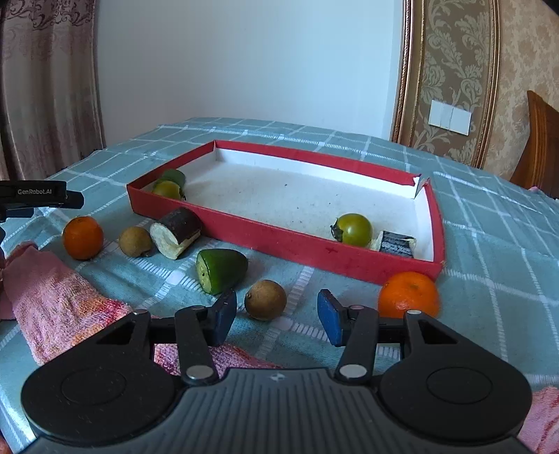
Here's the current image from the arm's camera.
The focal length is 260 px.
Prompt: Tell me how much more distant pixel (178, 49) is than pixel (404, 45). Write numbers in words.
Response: Seventeen centimetres

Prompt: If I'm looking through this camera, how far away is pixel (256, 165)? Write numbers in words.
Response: Thirty-eight centimetres

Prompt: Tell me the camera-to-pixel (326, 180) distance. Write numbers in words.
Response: Thirty-five centimetres

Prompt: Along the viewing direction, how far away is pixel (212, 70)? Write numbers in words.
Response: Eighty centimetres

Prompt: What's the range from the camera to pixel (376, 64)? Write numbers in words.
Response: Seventy-two centimetres

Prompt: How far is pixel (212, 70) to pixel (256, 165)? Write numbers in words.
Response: Sixty-eight centimetres

